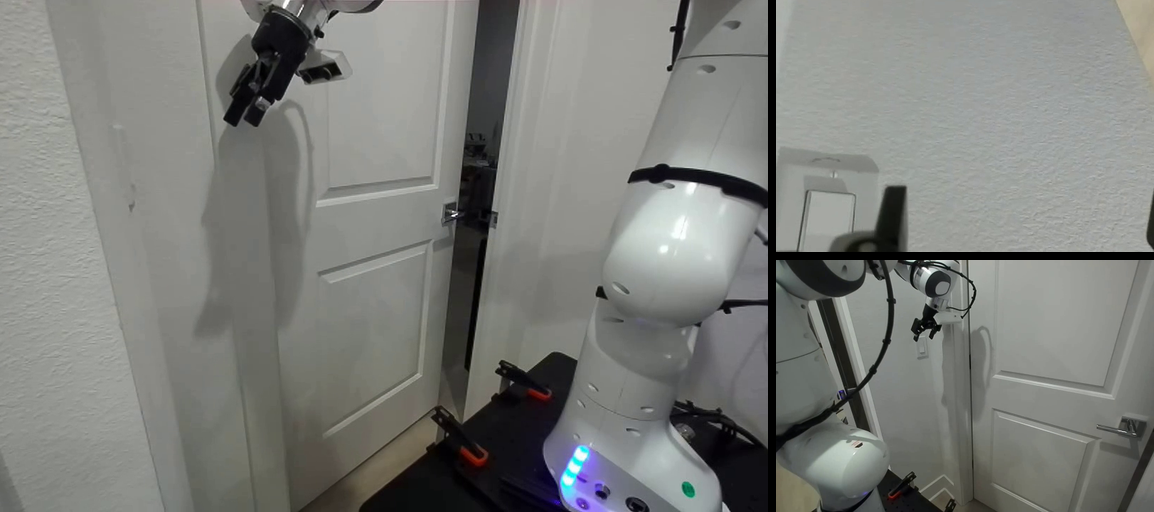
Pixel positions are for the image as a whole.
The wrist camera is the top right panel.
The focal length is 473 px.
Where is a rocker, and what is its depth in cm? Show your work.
Pixel: (831, 211)
Edge pixels: (801, 223), (852, 228)
Apparent size = √((852 − 801)² + (228 − 223)²) = 51 px
Physical size ≈ 3.3 cm
Distance from the camera = focal length × physical size / apparent size = 473 × 3.3 / 51 = 30.6 cm
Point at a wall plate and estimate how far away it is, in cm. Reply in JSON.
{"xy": [785, 204], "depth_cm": 31.6}
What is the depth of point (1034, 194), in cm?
37.3
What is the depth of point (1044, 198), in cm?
37.3
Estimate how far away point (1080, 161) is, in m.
0.40
